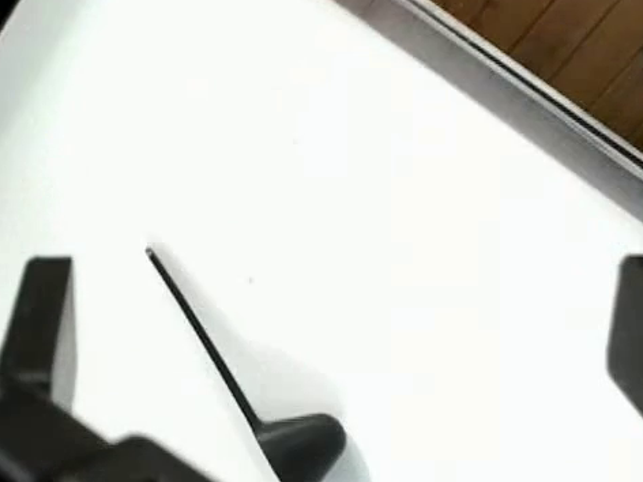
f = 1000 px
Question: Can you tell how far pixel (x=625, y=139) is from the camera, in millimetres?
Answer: The camera is 1256 millimetres from pixel (x=625, y=139).

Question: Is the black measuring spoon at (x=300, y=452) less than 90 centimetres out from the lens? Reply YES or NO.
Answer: YES.

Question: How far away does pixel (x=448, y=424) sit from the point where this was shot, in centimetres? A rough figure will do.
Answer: The camera is 39 centimetres from pixel (x=448, y=424).

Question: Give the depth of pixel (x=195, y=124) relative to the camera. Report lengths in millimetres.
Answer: Depth: 370 millimetres.

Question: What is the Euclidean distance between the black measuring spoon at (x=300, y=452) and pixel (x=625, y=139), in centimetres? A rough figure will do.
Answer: Estimated: 97 centimetres.

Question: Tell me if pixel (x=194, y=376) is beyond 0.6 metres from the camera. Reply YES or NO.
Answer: NO.

